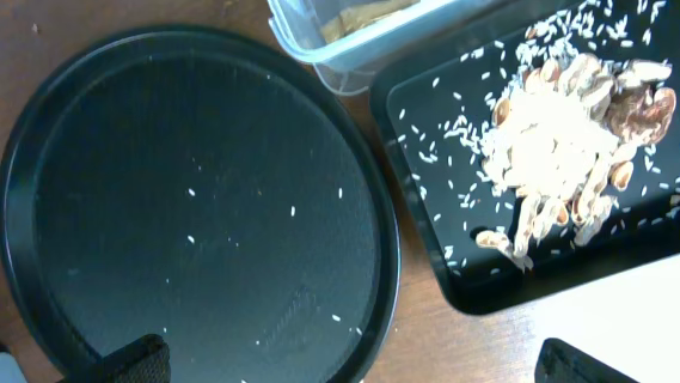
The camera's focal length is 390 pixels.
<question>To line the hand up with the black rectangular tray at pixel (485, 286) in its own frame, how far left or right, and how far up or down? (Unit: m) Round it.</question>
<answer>In the gripper's own frame, pointing the fingers straight at the black rectangular tray at pixel (485, 286) calls for a shift of 0.10 m right and 0.11 m down.</answer>
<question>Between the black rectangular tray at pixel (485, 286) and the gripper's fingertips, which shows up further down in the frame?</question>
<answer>The gripper's fingertips are further down in the frame.</answer>
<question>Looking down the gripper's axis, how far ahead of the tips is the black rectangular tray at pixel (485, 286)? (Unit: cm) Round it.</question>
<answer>The black rectangular tray at pixel (485, 286) is 18 cm ahead.</answer>
